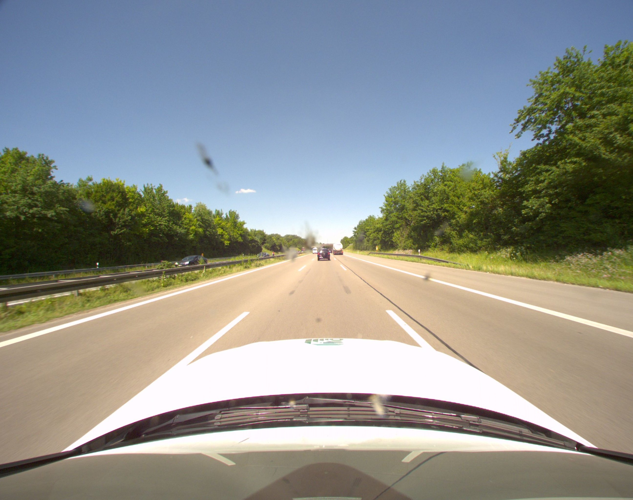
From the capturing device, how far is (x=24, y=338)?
449 cm

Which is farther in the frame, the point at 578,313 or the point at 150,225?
the point at 150,225

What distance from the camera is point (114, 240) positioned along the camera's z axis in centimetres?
3496

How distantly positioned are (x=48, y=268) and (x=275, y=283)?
30.9 metres

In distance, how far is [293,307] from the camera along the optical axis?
253 inches

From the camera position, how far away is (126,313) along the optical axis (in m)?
6.25

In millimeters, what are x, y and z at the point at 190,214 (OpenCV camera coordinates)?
(-30622, -7946, 55696)

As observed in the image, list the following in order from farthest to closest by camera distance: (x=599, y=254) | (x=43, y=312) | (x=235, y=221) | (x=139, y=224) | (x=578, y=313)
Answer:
(x=235, y=221) → (x=139, y=224) → (x=599, y=254) → (x=43, y=312) → (x=578, y=313)

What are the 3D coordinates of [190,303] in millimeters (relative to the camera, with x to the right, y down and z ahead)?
(-3907, 1632, 7091)

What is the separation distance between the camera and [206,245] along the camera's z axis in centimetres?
6016

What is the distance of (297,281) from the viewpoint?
11725 millimetres

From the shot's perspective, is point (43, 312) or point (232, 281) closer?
point (43, 312)

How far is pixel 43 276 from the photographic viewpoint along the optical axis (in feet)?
71.6

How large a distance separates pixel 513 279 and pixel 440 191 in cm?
2080

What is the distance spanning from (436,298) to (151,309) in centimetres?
819

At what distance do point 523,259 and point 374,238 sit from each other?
51951 mm

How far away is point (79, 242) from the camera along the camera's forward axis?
2827 centimetres

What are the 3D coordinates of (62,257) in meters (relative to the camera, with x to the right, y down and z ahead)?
(-29.26, 1.04, 26.86)

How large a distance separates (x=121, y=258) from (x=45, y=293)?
35670 mm

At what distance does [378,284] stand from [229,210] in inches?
3062

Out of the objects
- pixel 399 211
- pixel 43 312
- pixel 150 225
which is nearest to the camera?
pixel 43 312

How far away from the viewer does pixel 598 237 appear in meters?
11.7

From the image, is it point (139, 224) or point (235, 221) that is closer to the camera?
point (139, 224)
